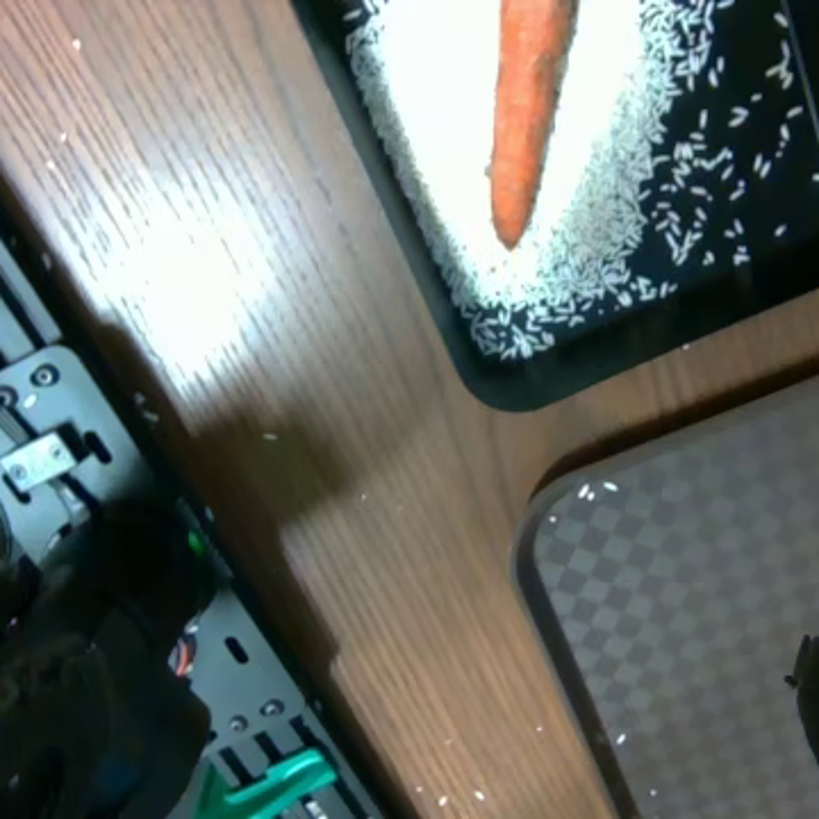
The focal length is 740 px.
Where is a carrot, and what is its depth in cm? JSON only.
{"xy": [538, 76], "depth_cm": 27.1}
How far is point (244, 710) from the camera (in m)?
0.352
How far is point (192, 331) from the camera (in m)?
0.319
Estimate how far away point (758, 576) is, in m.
0.367
